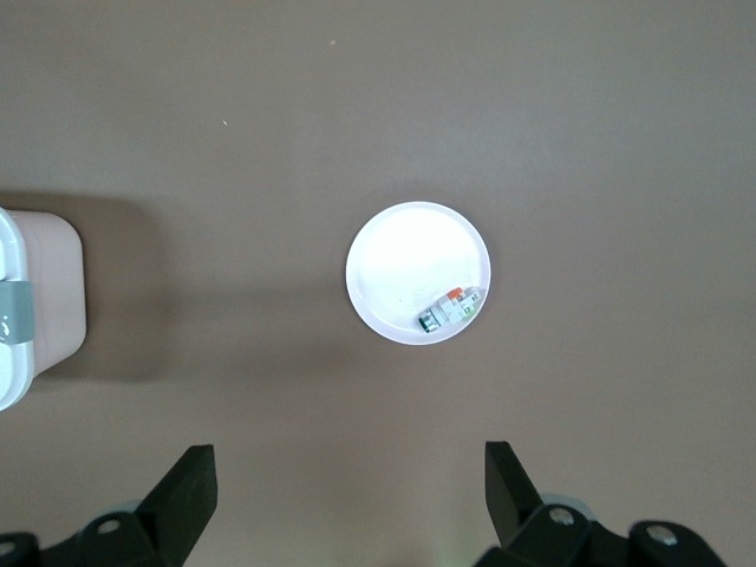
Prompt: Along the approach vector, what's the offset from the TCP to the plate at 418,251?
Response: approximately 0.438 meters

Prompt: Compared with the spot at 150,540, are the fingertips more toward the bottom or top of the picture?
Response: top

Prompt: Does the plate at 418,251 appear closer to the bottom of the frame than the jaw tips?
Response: no

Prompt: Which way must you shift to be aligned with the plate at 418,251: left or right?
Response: right

